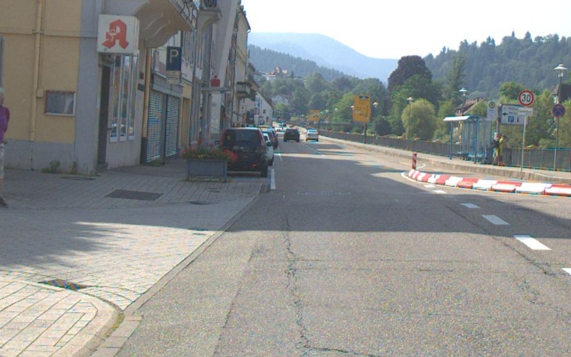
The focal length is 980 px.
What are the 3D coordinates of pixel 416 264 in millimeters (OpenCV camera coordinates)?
(1424, 884, 10698)

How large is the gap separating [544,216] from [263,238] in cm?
552

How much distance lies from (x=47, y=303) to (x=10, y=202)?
8.26m

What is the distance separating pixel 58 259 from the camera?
34.7 feet

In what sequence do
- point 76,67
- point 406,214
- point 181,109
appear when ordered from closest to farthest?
point 406,214 → point 76,67 → point 181,109

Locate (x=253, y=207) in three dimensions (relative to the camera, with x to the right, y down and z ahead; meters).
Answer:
(-0.56, 0.49, 17.50)

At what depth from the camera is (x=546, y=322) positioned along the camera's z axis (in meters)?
7.59

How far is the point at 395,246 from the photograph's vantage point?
39.6ft

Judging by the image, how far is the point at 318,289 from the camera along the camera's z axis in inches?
354

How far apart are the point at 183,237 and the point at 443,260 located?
12.1ft

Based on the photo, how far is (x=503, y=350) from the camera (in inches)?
267

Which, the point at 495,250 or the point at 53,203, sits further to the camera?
the point at 53,203

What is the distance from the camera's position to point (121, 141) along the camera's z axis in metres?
26.1

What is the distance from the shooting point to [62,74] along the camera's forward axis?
22.2 meters

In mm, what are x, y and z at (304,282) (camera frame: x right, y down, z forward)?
(182, 935, 9333)

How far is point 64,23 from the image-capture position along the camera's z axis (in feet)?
72.6

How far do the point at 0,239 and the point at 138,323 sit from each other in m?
4.81

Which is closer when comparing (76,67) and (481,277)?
(481,277)

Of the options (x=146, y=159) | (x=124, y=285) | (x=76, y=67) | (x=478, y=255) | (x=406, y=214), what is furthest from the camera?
(x=146, y=159)

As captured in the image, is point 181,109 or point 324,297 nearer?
point 324,297

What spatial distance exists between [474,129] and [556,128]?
1657 centimetres

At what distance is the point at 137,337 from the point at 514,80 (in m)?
31.4

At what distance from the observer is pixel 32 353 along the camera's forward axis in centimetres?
649
